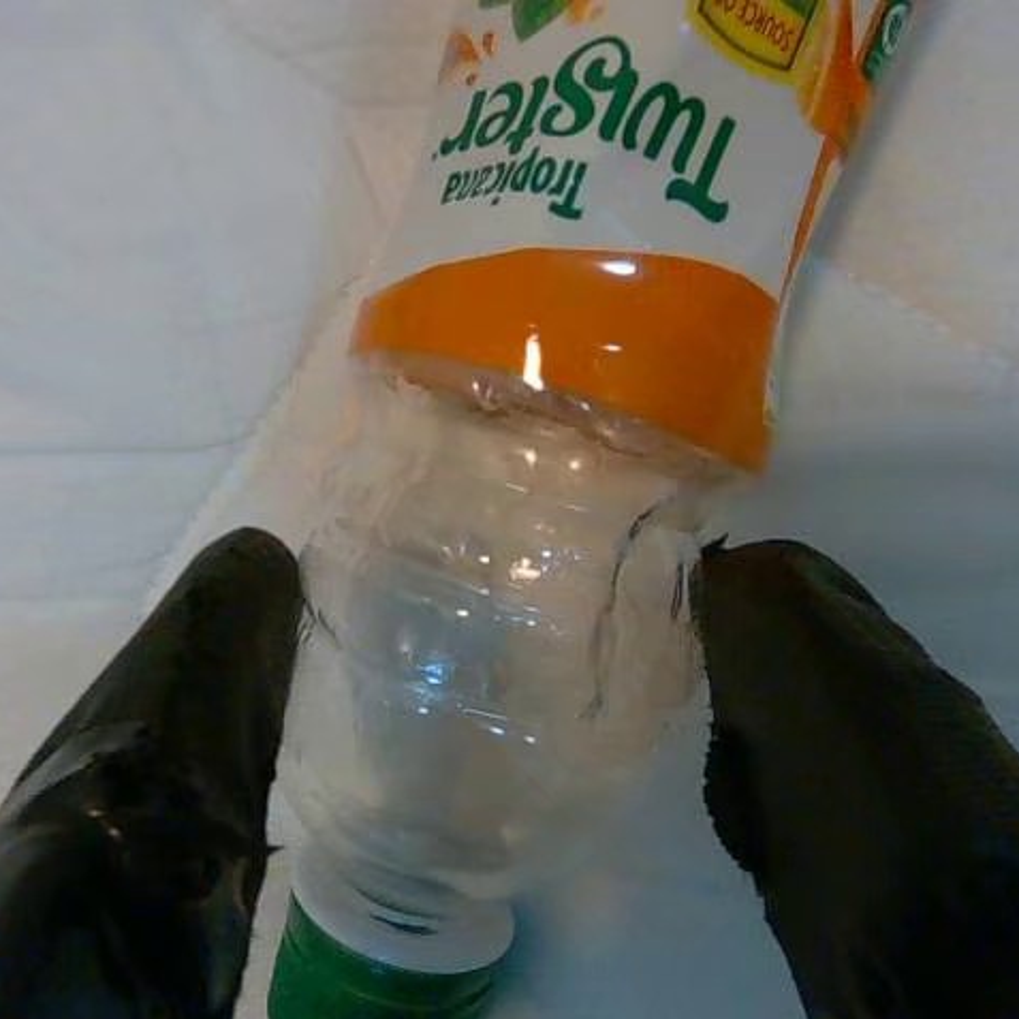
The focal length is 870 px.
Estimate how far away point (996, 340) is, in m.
0.11
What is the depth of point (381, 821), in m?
0.10
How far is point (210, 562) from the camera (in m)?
0.09
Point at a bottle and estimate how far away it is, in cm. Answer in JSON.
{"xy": [569, 325], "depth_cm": 8.6}
